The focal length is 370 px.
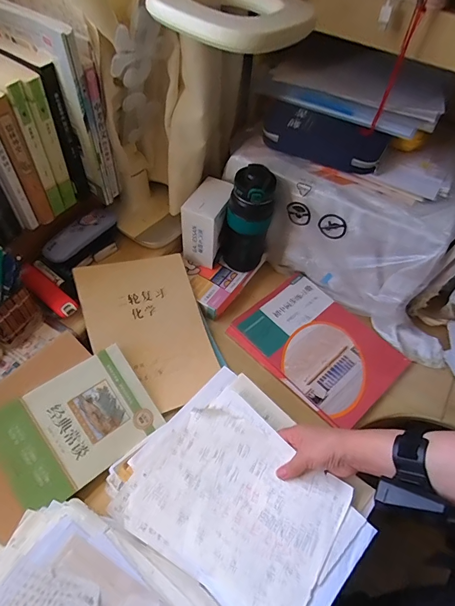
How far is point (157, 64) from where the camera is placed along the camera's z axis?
60.1 cm

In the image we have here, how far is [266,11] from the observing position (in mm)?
421

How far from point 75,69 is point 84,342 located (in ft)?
1.365

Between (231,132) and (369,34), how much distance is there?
310 mm

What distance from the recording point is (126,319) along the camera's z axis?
0.678 metres

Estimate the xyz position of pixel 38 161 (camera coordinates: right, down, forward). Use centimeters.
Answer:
(-30.3, -22.7, 59.8)

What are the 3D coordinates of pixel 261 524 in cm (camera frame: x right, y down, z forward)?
(4.5, 29.4, 49.5)

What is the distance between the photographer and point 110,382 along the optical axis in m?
0.621

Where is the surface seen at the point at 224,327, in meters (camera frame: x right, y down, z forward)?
(-0.006, 0.051, 0.763)

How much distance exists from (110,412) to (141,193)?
1.484 ft

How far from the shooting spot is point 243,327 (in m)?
0.745

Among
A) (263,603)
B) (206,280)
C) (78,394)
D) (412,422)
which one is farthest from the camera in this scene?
(206,280)

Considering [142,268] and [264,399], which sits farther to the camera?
[142,268]

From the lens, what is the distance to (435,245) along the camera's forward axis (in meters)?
0.608

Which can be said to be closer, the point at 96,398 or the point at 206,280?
the point at 96,398

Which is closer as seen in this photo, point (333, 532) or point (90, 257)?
point (333, 532)

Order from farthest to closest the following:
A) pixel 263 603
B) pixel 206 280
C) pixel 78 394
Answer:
pixel 206 280 > pixel 78 394 > pixel 263 603

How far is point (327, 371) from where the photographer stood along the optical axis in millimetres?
707

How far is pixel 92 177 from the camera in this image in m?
0.670

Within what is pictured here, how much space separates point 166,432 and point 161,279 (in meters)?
0.295

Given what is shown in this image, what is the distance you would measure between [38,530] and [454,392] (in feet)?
2.371

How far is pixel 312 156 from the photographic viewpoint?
69.5cm

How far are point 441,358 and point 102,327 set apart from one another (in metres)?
0.659
